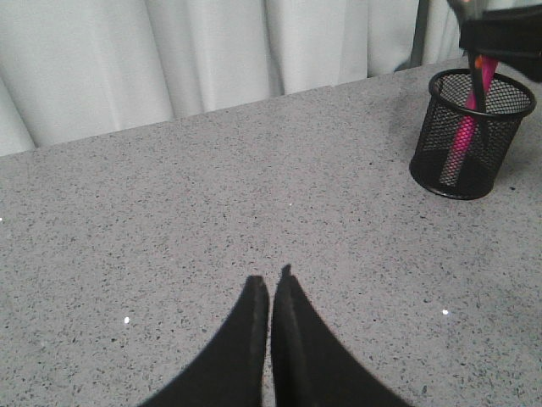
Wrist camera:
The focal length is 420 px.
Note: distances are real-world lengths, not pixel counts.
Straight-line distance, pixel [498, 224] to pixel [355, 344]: 18 cm.
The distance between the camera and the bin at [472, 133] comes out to 36 cm.
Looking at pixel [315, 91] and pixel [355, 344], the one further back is pixel [315, 91].
